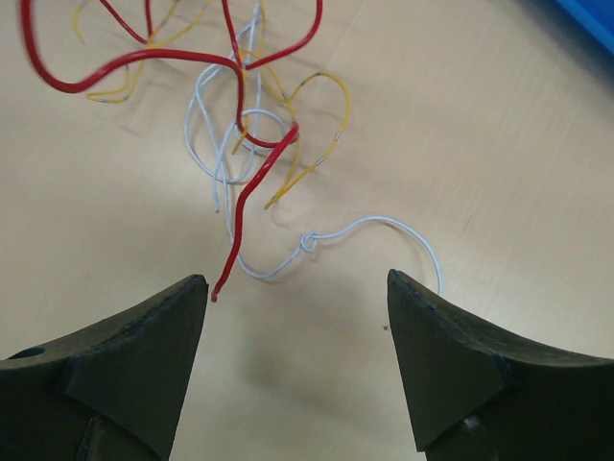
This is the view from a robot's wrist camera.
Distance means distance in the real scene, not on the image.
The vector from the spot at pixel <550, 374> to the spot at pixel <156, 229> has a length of 20.2 centimetres.
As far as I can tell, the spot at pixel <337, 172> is 21.2 centimetres from the camera.
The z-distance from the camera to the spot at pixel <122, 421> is 8.3 centimetres.
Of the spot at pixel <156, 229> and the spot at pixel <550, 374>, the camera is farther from the spot at pixel <156, 229>.
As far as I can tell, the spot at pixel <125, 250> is 21.1 centimetres from the camera.
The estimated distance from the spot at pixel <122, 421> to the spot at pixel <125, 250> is 14.6 centimetres.
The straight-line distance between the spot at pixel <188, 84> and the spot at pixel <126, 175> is 6.5 centimetres.
